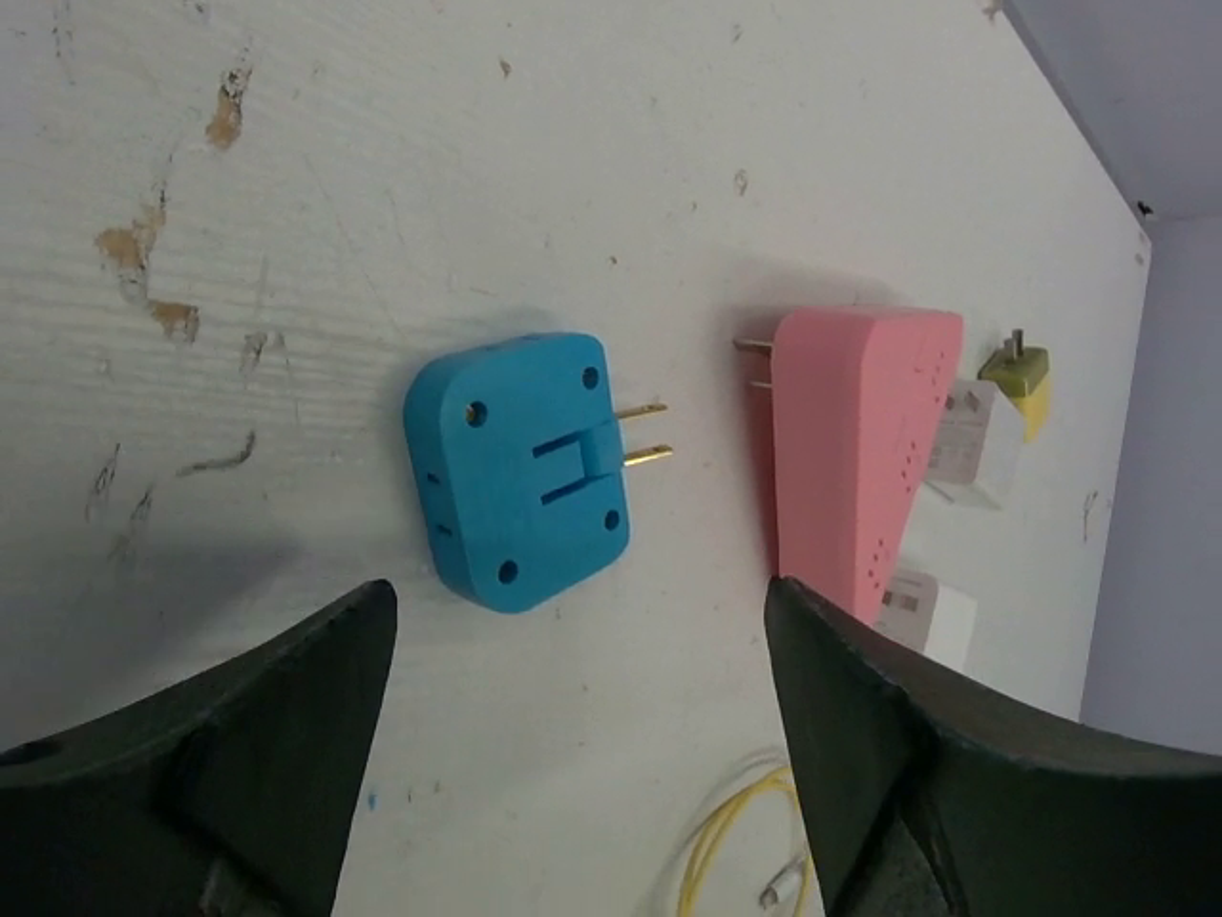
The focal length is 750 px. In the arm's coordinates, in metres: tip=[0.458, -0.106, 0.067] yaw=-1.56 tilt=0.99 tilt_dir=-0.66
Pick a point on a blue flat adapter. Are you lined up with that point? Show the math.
Blue flat adapter: at (520, 469)
Where the gripper would land if it went straight down: (479, 554)
Offset right in the picture: about 0.011 m
Offset up in the picture: about 0.020 m
Picture right, in the arm's axes = (cos(yaw), sin(yaw)) = (cos(-1.56), sin(-1.56)) = (0.011, -1.000)
Picture up, in the arm's axes = (-sin(yaw), cos(yaw)) = (1.000, 0.011)
Move = offset right * picture right + offset up * picture up = 0.011 * (0.011, -1.000) + 0.020 * (1.000, 0.011) = (0.020, -0.011) m
New position = tip + move = (0.458, -0.106) + (0.020, -0.011) = (0.478, -0.117) m
Length of the move = sqrt(0.020^2 + (-0.011)^2) = 0.023 m
Lined up (within 0.02 m)? 0.023 >= 0.02, so no
